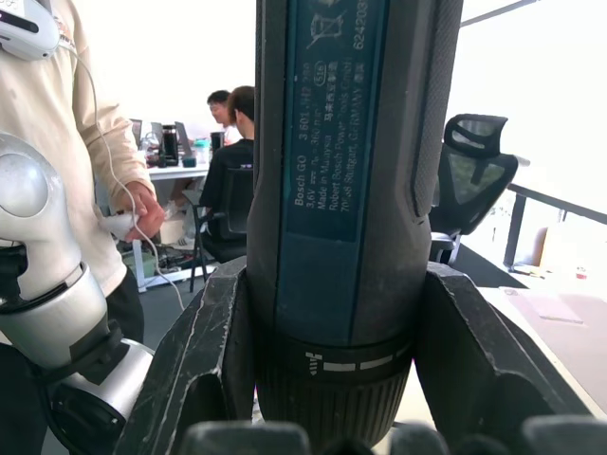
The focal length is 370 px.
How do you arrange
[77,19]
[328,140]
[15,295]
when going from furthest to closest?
[77,19] → [15,295] → [328,140]

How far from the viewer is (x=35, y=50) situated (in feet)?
1.894

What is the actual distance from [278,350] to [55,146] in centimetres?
72.8

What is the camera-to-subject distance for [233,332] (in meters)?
0.066

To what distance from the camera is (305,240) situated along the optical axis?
0.067m

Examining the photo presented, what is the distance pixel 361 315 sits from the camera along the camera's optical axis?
0.070m

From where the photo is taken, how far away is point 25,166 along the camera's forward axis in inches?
8.82

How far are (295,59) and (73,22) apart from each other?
850 mm

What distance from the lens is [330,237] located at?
0.215 feet

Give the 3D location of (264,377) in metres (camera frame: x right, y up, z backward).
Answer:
(-0.009, -0.035, -0.085)

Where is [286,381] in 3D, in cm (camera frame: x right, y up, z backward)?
(-0.4, -3.3, -7.9)

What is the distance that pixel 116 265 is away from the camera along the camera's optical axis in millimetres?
816

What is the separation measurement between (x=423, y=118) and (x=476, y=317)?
35 mm

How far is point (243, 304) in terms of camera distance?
7.6cm

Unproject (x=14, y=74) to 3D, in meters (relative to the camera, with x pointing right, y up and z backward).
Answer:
(-0.449, 0.233, -0.569)

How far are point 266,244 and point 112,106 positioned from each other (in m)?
0.864

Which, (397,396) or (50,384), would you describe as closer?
(397,396)

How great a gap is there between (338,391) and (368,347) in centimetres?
1.2

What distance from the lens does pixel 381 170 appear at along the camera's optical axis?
0.201 ft

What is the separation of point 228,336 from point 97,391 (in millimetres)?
247

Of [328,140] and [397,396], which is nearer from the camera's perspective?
[328,140]

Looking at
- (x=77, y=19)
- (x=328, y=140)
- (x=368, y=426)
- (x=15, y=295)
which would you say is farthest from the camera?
(x=77, y=19)

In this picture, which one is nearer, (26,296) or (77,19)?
(26,296)
